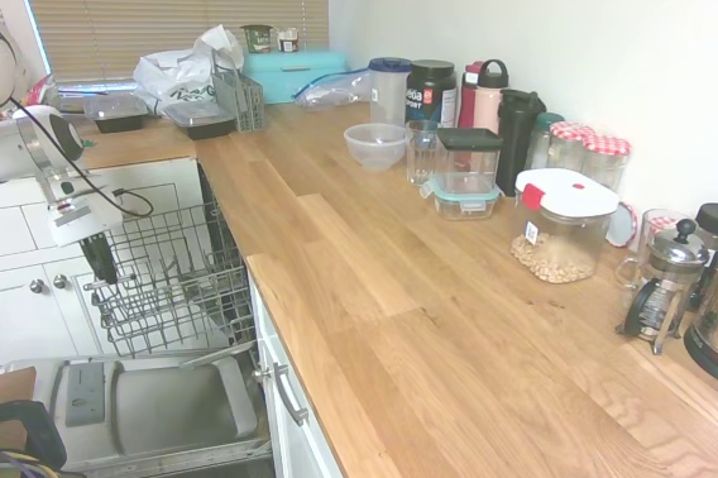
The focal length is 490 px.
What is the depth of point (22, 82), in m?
0.68
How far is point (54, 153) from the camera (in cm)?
84.8
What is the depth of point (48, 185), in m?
0.92
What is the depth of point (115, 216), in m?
0.92
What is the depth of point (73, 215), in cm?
95.2
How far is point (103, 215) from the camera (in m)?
0.91
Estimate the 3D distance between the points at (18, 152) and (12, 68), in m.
0.23
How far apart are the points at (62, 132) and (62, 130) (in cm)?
0.2
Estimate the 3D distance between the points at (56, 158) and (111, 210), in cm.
12.3
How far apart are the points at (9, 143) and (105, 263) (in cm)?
26.9
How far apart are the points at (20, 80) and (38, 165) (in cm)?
22.1
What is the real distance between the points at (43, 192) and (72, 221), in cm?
7.0
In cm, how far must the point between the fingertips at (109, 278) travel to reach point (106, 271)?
2.1
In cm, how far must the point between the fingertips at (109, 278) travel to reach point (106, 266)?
2.9
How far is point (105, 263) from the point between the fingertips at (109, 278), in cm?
3.4
